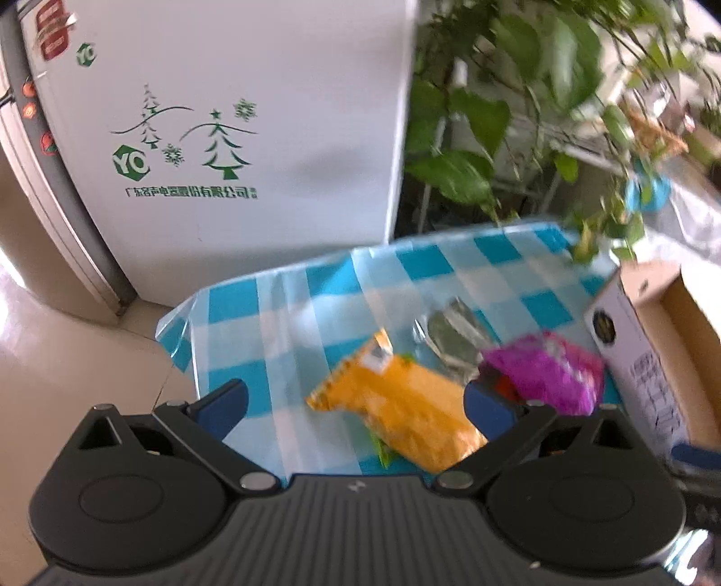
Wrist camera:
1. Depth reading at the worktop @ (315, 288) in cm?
35 cm
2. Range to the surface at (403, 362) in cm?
23 cm
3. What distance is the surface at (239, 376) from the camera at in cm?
28 cm
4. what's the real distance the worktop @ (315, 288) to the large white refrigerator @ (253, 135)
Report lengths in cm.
17 cm
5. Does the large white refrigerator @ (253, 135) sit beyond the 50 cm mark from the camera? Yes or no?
no
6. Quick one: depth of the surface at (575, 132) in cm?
29 cm
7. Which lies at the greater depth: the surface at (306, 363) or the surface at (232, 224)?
the surface at (232, 224)
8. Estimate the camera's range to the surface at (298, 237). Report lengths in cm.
41 cm
